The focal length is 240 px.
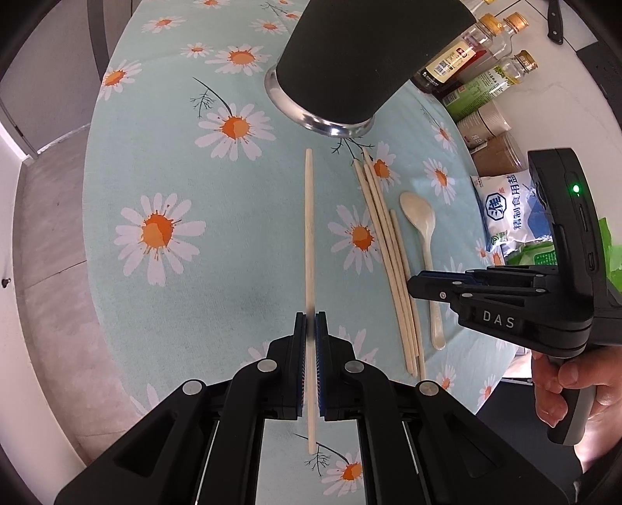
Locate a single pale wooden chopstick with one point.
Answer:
[309,233]

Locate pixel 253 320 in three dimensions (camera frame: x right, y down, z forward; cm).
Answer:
(-3.7, 3.8, 14.5)

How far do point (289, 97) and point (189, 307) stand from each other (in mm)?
183

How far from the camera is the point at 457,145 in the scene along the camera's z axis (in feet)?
0.95

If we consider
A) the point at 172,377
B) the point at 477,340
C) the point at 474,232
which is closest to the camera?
the point at 172,377

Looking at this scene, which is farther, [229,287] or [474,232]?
[474,232]

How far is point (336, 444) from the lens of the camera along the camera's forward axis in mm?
149

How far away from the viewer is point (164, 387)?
4.48 inches

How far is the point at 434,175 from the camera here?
0.802 ft

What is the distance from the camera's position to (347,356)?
0.09 meters

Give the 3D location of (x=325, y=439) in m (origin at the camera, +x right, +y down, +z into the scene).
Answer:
(0.010, 0.138, 0.147)

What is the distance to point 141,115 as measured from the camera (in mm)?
130

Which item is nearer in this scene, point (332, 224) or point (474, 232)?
point (332, 224)

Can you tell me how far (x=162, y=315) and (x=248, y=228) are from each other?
7.9cm

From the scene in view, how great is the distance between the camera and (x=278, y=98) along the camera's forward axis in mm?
176

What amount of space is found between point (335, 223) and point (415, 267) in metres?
0.09

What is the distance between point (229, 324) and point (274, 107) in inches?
7.04

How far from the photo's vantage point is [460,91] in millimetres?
261
